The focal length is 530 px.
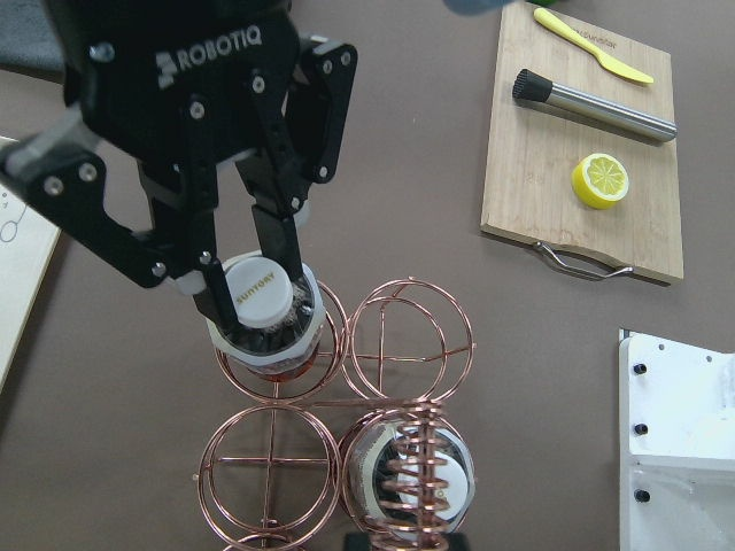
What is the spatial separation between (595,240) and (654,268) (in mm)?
74

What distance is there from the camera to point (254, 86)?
0.21 meters

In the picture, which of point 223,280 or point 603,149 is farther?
point 603,149

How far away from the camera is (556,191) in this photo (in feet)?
1.92

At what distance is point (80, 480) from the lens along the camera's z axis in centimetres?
40.1

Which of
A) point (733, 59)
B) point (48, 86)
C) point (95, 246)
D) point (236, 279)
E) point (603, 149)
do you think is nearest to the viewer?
point (95, 246)

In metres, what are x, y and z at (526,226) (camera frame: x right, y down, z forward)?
(0.166, -0.054, 0.559)

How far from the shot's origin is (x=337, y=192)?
0.53 m

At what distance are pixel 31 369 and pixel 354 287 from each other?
273 mm

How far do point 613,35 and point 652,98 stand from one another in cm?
9.9

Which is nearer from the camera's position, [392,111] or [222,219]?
[222,219]

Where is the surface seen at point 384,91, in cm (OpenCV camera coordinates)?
(1.8, -20.6, 58.8)

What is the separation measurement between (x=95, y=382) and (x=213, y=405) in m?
0.09

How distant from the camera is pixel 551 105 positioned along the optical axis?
0.62m

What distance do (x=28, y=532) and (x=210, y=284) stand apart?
28.2cm

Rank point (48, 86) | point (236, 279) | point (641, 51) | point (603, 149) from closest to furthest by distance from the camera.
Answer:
point (236, 279), point (48, 86), point (603, 149), point (641, 51)

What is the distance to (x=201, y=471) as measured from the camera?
420mm

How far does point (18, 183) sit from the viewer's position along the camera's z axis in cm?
17.4

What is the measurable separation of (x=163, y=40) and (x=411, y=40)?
49.4cm

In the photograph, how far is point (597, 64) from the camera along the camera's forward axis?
2.173 feet

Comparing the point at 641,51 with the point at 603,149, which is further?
the point at 641,51

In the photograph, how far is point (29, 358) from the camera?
1.374ft

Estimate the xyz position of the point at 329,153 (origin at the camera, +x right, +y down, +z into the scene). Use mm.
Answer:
(-19, -60, 255)
